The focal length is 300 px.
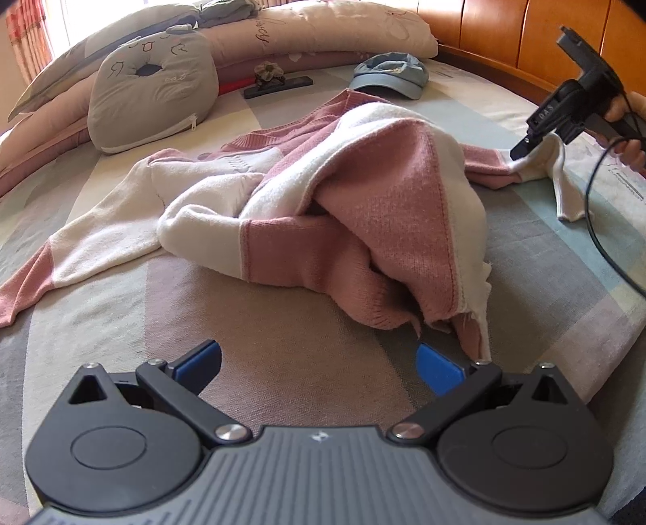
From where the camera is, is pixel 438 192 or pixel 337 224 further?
pixel 337 224

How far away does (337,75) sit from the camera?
25.78 inches

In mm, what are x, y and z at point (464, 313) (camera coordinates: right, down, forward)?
(82, 23, 156)

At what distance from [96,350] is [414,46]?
1.05 meters

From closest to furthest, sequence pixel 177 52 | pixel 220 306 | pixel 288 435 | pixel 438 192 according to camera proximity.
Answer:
1. pixel 288 435
2. pixel 438 192
3. pixel 220 306
4. pixel 177 52

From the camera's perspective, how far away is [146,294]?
0.788ft

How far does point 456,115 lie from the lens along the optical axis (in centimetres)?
45.7

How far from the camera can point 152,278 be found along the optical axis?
25.2 cm

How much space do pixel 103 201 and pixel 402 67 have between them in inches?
25.04

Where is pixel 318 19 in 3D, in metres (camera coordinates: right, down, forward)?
(-0.003, -0.705, 0.618)

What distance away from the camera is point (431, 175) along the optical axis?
0.15 m

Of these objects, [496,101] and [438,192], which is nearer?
[438,192]

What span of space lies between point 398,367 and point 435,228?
0.09 metres

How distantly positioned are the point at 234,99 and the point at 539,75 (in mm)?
815

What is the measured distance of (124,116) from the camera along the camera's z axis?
0.45 meters

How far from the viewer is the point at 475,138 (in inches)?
15.38

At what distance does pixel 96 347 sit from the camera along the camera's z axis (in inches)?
8.07

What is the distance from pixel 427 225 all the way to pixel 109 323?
0.871ft

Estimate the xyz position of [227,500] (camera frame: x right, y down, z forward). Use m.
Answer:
(-0.016, 0.040, 0.040)

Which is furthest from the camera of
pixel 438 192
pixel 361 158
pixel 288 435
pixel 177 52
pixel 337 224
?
pixel 177 52

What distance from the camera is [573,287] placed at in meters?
0.21

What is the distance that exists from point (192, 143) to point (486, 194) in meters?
0.45

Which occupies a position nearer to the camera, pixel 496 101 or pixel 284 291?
pixel 284 291
